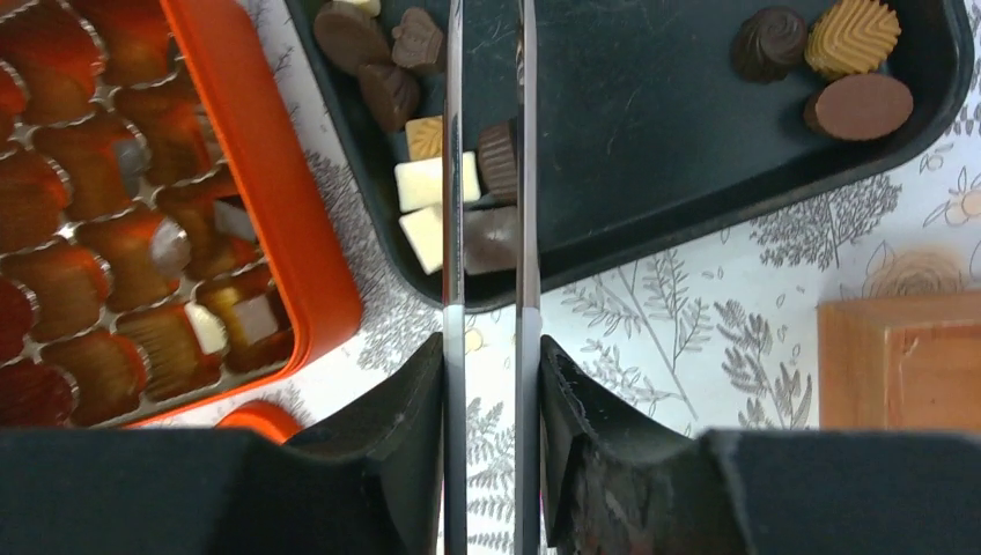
### Give me the side offset to the black tray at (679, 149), measured from the fingertips. Measure in mm. Roughly is fine. Write numbers in words.
Eighty-three millimetres right.

### The chocolate at (390, 87) sits on which side of the fingers, left or right?
Left.

### What is the lateral distance, with direction, from the gripper tips to the orange compartment box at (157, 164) (mm)? Roughly is fine. Write numbers in words.
One hundred forty-seven millimetres left.

### How far is the black tray beyond where the jaws currently end, along the gripper axis (mm)? Roughly is fine. Write numbers in words.
One hundred six millimetres.

